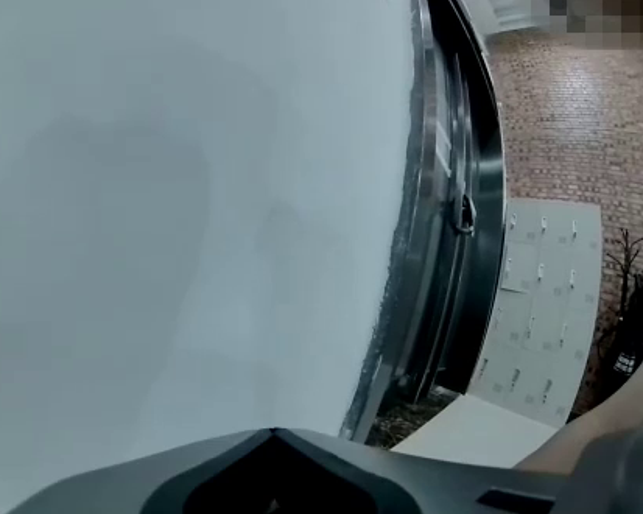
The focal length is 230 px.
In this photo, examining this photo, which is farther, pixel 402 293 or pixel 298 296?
pixel 402 293

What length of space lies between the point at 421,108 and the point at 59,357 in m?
0.70

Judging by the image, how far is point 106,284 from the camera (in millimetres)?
134

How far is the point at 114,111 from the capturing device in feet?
0.45

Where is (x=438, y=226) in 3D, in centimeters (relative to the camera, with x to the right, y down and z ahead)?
(61.1, -17.1, 122.9)

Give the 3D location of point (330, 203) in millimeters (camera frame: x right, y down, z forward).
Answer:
(13, -70, 312)

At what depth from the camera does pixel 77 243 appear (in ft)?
0.39

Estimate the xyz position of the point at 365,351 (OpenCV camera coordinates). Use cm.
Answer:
(7.9, 15.8, 38.4)

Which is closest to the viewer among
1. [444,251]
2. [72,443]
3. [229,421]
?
[72,443]

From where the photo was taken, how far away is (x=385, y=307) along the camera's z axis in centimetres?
40.7

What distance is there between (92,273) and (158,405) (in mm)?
134

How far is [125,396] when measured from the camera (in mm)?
134

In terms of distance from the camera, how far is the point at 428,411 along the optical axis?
38.85 inches

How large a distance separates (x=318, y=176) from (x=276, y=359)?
22.8 cm

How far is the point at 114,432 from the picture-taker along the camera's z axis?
0.12 metres

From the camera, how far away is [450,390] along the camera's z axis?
1.44m

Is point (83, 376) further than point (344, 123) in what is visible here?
No

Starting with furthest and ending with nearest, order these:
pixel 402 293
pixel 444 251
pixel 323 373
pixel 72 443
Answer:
pixel 444 251 > pixel 402 293 > pixel 323 373 > pixel 72 443

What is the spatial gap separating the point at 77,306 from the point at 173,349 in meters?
0.09

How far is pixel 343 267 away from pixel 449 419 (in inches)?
44.11

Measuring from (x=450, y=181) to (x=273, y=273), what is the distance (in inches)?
55.06

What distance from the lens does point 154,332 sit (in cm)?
15.9

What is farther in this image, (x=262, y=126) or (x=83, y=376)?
(x=262, y=126)
